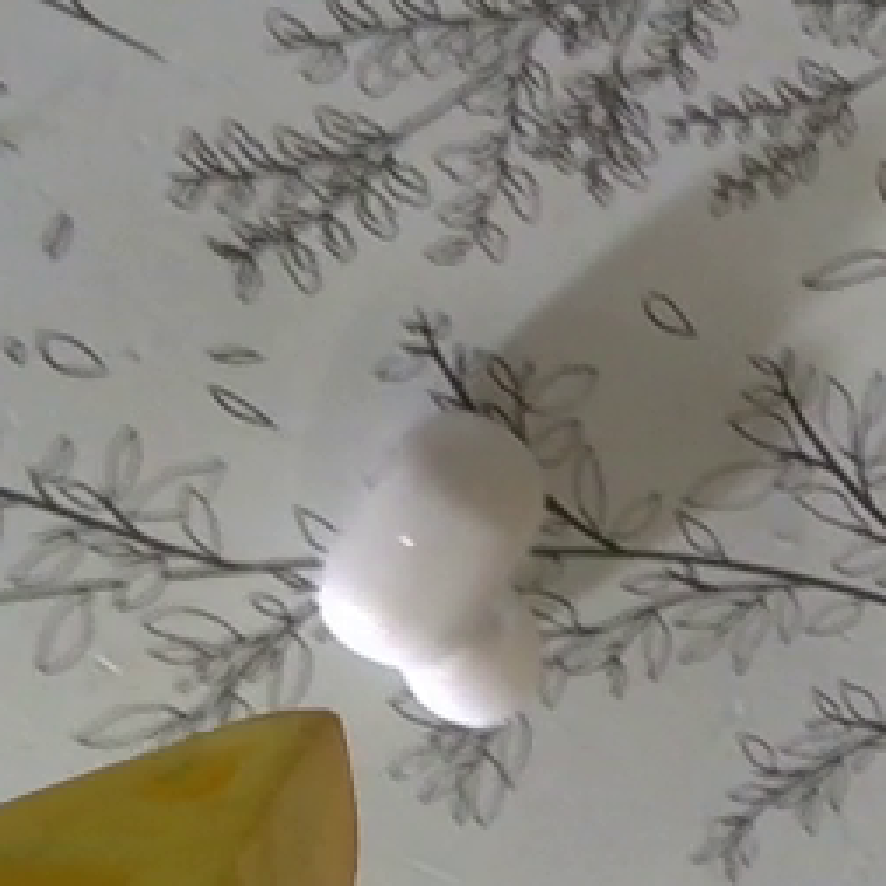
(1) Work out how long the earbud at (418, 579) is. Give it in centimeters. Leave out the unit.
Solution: 2.6
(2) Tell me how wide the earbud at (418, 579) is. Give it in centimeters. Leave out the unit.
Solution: 1.7
